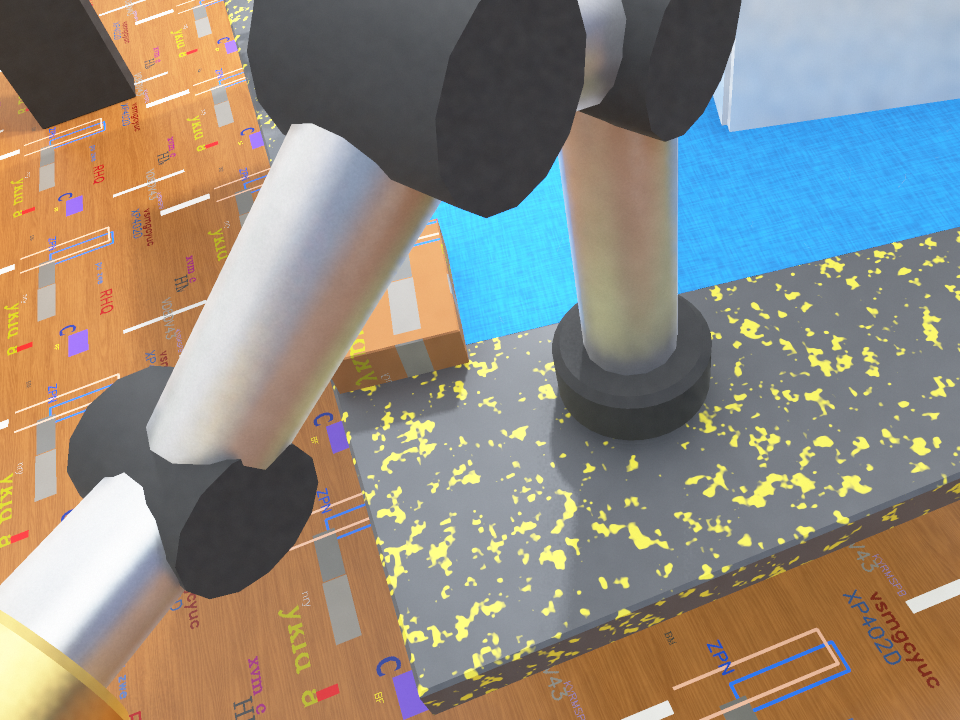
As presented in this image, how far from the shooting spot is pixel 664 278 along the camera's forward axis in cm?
34.2

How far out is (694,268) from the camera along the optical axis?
1.518 ft

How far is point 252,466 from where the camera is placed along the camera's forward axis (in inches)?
10.42

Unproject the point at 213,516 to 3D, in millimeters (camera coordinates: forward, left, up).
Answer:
(260, 82, -48)

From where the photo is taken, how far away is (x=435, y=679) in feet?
1.159

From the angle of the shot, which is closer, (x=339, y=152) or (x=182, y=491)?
(x=339, y=152)

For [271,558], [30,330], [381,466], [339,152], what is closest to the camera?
[339,152]

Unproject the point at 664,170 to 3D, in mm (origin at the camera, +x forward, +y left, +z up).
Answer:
(299, -65, 67)

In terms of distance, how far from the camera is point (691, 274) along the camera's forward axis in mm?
461

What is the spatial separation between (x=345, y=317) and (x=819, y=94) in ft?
1.274

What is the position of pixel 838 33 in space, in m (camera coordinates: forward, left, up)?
(0.472, -0.200, 0.182)

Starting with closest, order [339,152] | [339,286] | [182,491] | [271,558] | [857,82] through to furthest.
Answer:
[339,152] < [339,286] < [182,491] < [271,558] < [857,82]

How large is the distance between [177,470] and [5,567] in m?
1.090

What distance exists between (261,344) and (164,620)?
0.961m

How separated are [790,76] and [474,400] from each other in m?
0.268

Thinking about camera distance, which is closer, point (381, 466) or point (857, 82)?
point (381, 466)

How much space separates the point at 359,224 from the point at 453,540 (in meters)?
0.214

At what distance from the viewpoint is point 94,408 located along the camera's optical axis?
28.1 cm

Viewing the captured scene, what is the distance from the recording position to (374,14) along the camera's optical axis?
7.22 inches

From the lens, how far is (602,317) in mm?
359

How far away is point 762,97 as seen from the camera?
1.655 ft

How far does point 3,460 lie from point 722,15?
51.83 inches
